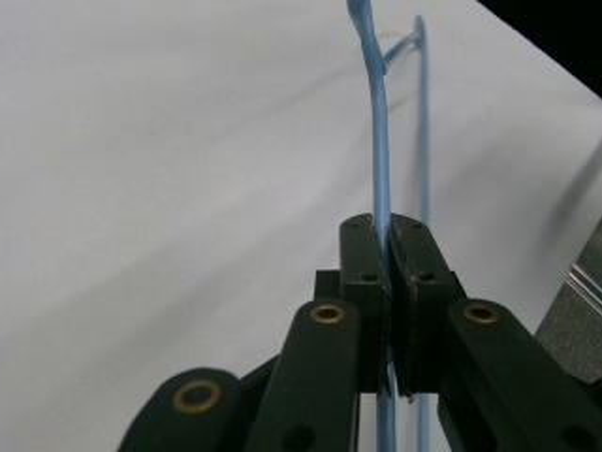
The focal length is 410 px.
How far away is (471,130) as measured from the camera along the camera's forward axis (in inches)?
10.40

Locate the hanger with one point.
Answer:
[377, 189]

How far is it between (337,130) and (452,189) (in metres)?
0.075

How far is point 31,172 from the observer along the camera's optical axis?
0.175 metres

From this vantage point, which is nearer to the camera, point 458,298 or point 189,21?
point 458,298

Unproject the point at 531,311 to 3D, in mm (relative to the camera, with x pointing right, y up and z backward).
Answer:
(121, -45, -203)

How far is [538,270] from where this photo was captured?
0.717ft

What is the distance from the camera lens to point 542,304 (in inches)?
8.15

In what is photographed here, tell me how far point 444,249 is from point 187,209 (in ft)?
0.422

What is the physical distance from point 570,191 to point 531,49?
0.162 metres

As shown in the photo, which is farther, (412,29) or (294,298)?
(412,29)

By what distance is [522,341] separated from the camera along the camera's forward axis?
0.201ft

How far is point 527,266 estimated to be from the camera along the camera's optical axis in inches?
8.57

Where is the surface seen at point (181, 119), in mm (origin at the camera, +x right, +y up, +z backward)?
(-59, 53, -208)

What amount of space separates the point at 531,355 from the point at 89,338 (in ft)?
0.469

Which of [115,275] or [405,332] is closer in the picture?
[405,332]

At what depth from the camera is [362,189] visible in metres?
0.215

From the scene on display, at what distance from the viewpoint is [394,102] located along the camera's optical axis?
25.8 centimetres
